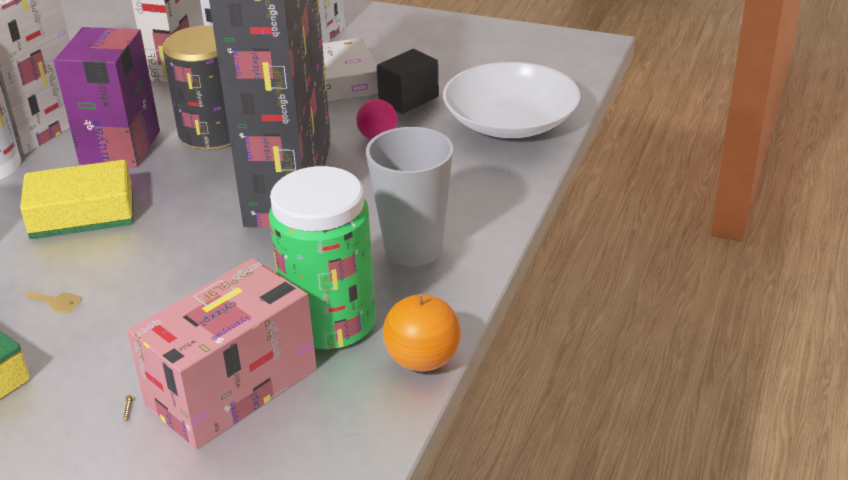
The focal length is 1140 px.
Of the sponge at column 77, row 199 and the jar, nearest the camera position is the jar.
At its longest, the sponge at column 77, row 199 measures roughly 10.2 cm.
When the can and the cup are compared by camera distance, the farther is the can.
